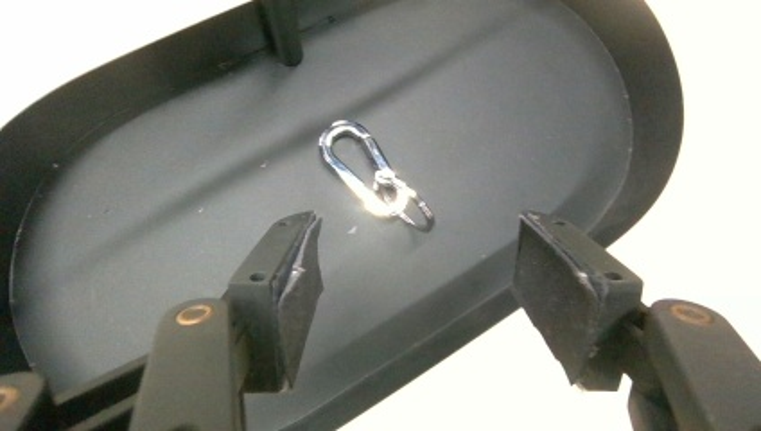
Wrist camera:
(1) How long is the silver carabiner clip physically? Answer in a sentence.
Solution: That's around 6.1 cm.
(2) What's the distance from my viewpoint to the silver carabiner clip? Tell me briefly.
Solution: Estimated at 17.5 cm.
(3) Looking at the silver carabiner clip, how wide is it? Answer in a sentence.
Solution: It's about 2.0 cm across.
